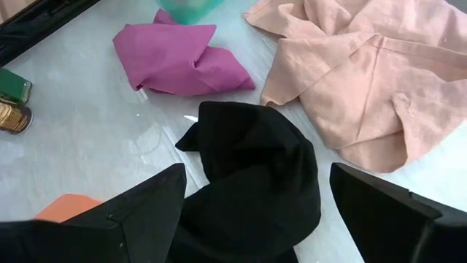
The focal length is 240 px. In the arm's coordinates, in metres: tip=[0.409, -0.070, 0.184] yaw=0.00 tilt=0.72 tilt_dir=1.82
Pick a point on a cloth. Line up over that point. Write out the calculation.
Cloth: pixel (255, 175)
Spot straight below the gripper: (275, 195)
Offset right in the image: about -0.020 m
Offset up in the image: about 0.020 m
Image right, in the arm's axes = (cos(yaw), sin(yaw)) = (cos(0.00), sin(0.00)) = (1.000, 0.000)
Image up, in the arm's axes = (-sin(yaw), cos(yaw)) = (0.000, 1.000)
Move = offset right * image right + offset up * image up = -0.020 * (1.000, 0.000) + 0.020 * (0.000, 1.000) = (-0.020, 0.020) m
Target = tip + move = (0.409, -0.070) + (-0.020, 0.020) = (0.389, -0.050) m
Length of the move = sqrt((-0.020)^2 + 0.020^2) = 0.028 m
Lined up before the move (within 0.02 m)? 0.028 >= 0.02, so no
